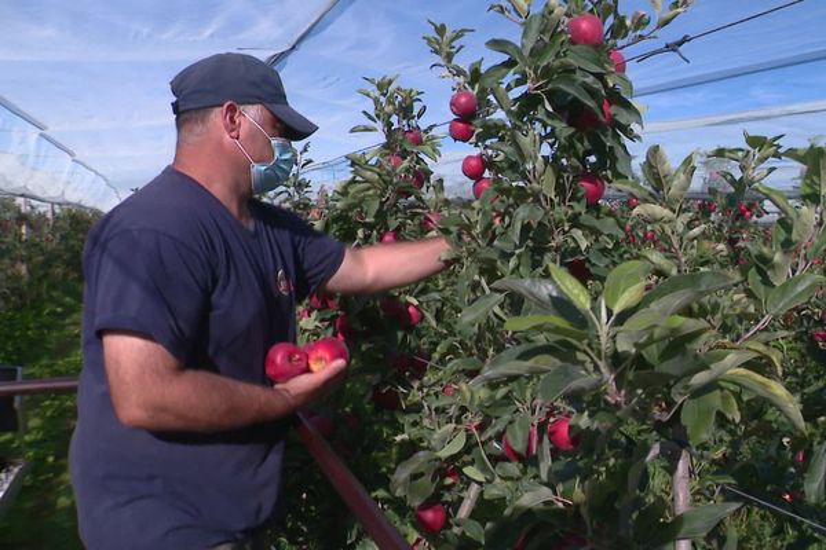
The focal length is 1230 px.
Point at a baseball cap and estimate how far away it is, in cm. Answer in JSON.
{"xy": [237, 90], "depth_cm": 220.5}
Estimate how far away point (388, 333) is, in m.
2.82
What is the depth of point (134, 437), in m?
2.08
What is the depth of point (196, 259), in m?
2.03
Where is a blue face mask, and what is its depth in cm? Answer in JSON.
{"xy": [271, 168], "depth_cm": 229.8}
